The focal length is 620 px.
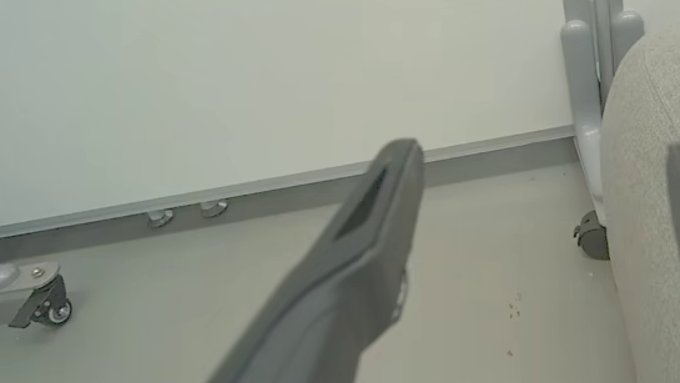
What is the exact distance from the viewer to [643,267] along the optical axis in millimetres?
363

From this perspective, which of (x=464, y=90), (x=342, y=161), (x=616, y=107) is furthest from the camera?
(x=342, y=161)

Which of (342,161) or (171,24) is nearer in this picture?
(171,24)

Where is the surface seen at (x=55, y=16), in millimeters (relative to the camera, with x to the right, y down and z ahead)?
(-342, -219, 849)

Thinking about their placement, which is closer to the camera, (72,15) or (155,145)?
(72,15)

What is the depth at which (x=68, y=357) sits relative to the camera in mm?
926

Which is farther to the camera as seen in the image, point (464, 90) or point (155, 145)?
point (155, 145)

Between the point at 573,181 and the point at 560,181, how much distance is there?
0.060ft

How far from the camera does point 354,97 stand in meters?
0.85

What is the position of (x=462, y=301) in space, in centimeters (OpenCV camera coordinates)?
(14.4, 13.3, 74.4)

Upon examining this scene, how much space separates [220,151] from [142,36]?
18.6 centimetres

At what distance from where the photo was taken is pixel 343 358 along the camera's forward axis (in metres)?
0.08

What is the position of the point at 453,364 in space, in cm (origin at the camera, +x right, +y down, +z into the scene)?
(12.3, 18.9, 68.5)

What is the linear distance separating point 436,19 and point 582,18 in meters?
0.19

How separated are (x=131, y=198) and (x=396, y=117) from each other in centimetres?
41.5

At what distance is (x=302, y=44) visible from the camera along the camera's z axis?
32.07 inches

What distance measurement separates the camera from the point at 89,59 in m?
0.88

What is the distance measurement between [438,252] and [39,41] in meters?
0.57

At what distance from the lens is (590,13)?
0.71 metres

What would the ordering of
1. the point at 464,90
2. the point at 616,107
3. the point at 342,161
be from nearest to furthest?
the point at 616,107
the point at 464,90
the point at 342,161

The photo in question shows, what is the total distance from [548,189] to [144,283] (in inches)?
23.10

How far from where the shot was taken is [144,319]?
0.93 metres

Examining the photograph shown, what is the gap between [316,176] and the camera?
94.2 centimetres
